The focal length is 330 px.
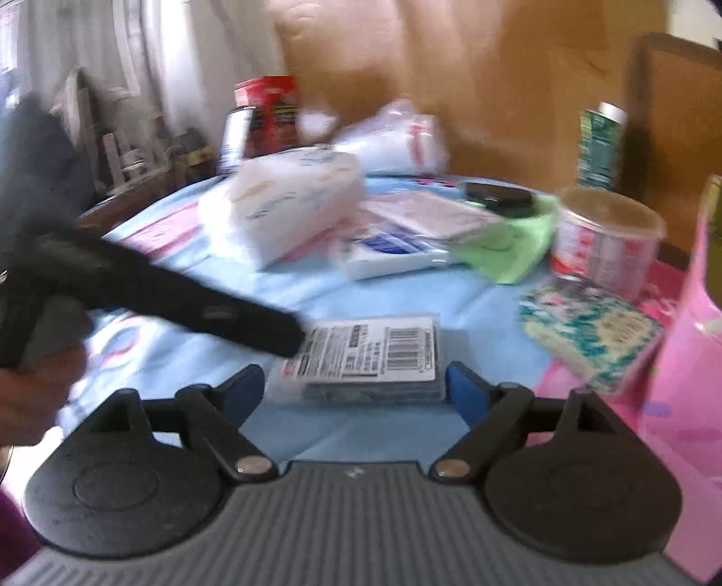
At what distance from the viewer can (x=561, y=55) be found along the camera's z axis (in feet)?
0.932

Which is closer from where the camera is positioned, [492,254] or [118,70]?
[492,254]

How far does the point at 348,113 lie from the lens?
1.980 feet

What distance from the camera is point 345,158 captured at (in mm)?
325

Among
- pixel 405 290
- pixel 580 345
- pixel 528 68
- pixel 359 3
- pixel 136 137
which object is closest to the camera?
pixel 580 345

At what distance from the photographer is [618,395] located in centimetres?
11.7

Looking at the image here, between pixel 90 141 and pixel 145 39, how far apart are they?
46.8cm

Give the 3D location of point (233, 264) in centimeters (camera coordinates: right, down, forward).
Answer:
(-11.1, -2.4, 30.1)

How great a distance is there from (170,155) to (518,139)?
82.8 cm

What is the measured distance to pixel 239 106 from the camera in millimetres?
554

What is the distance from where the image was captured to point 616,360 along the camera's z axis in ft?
0.371

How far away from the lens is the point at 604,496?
0.126 feet

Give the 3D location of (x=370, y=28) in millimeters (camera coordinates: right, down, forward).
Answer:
(33, -454, 453)

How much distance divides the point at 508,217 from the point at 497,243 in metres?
0.029

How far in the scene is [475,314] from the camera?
19.3 cm

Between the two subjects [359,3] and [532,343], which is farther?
[359,3]

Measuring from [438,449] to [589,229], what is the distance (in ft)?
0.520

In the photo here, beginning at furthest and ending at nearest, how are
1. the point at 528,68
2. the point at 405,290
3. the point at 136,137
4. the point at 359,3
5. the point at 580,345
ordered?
the point at 136,137, the point at 359,3, the point at 528,68, the point at 405,290, the point at 580,345

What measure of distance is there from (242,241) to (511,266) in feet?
0.700

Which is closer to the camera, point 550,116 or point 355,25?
point 550,116

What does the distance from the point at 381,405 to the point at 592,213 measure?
0.176 m

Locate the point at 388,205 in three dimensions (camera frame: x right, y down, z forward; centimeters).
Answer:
(3.0, -7.0, 27.2)

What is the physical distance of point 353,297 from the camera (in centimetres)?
22.7
